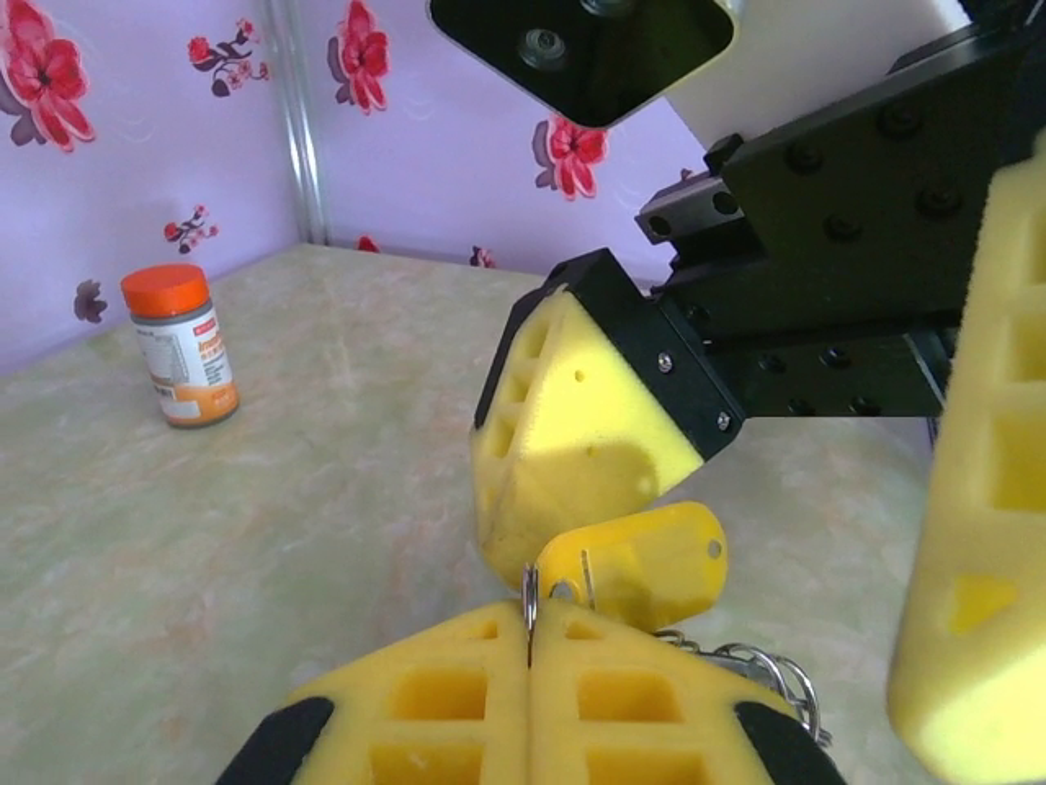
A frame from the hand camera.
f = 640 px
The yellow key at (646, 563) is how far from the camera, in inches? 4.3
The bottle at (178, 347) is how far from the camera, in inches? 17.1
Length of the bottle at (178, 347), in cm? 11.6
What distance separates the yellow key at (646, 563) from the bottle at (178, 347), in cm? 41.6
